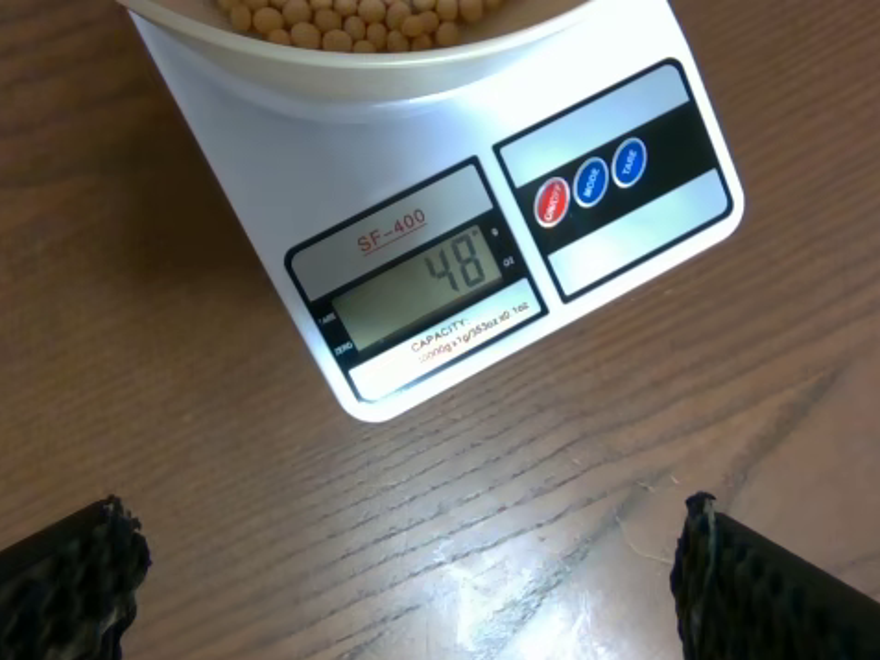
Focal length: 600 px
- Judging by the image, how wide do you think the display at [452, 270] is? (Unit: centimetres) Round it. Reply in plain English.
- The display at [452, 270] has a width of 2 cm.
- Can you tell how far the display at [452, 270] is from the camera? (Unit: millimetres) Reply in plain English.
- The depth of the display at [452, 270] is 189 mm.
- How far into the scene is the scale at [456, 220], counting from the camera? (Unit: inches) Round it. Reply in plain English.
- The scale at [456, 220] appears at a camera distance of 7 in.
